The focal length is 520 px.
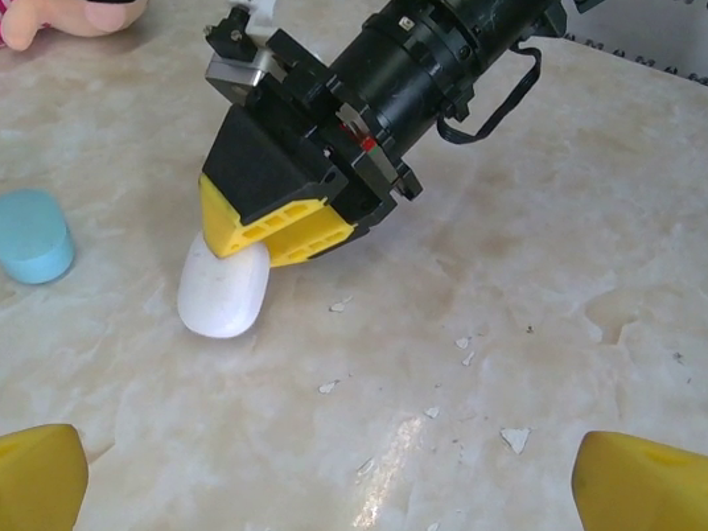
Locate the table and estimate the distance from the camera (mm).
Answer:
(599,210), 385 mm

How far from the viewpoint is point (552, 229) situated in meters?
0.366

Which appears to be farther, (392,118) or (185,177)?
(185,177)

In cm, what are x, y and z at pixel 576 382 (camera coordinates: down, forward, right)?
(6.4, 28.9, 12.1)

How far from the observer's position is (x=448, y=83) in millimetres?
238

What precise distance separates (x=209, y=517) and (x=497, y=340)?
0.178 metres

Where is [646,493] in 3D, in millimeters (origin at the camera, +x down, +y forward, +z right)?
(32, 75, 41)

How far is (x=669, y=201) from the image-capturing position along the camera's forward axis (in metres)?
0.403

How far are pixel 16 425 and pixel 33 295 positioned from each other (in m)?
0.077

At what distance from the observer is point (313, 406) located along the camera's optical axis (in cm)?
26.0

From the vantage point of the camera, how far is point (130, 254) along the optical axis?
30.5cm

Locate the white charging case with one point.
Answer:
(223,292)

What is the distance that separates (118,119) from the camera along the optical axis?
1.261 feet

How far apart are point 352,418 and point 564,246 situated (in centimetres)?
19.5

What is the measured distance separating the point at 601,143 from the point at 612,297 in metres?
0.171

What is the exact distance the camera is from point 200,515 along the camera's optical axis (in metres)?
0.220

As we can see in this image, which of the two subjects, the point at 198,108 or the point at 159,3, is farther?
the point at 159,3

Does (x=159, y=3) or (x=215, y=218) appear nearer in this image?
(x=215, y=218)

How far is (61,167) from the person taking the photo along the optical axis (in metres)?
0.344
